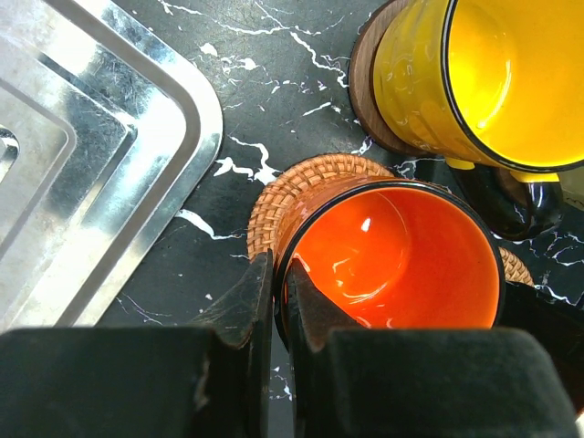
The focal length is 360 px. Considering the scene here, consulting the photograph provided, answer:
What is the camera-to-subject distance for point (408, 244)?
17.9 cm

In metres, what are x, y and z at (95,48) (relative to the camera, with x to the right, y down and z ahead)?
(-0.097, -0.088, 0.180)

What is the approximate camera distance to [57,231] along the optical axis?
0.660 ft

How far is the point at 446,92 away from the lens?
11.9cm

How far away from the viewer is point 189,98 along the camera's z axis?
185mm

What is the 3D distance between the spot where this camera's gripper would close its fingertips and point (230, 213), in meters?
0.07

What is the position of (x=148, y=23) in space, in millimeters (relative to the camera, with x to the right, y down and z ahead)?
(-71, -102, 182)

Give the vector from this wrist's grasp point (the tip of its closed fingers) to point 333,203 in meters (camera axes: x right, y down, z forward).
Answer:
(0.018, -0.025, -0.027)

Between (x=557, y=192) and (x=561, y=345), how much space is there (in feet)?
0.22

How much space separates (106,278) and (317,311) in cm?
16.3

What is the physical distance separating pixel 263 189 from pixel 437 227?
0.10 metres

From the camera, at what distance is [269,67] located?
195 mm

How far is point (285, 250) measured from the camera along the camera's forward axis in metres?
0.13

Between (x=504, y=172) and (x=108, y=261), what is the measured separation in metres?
0.21

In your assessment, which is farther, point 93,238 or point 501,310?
point 93,238

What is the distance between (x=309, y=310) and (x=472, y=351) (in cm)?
5.9

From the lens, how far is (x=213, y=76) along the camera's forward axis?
0.19m

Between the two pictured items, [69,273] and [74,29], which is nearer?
[74,29]

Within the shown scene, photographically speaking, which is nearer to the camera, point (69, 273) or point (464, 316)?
point (464, 316)

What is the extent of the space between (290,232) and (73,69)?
5.72 inches

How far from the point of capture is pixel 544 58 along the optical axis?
17.1cm

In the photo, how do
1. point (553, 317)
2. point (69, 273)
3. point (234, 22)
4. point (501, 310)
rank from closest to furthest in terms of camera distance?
point (501, 310)
point (553, 317)
point (234, 22)
point (69, 273)

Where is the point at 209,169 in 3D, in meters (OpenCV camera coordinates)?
(-0.043, -0.029, 0.204)

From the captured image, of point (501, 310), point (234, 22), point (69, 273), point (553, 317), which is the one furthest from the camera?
point (69, 273)

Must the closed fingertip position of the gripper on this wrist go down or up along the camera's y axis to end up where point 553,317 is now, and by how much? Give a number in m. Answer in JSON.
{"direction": "down", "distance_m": 0.026}

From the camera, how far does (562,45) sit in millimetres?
159

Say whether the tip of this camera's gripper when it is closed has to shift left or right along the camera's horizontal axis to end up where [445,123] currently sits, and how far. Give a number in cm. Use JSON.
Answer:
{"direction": "right", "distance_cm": 6.1}
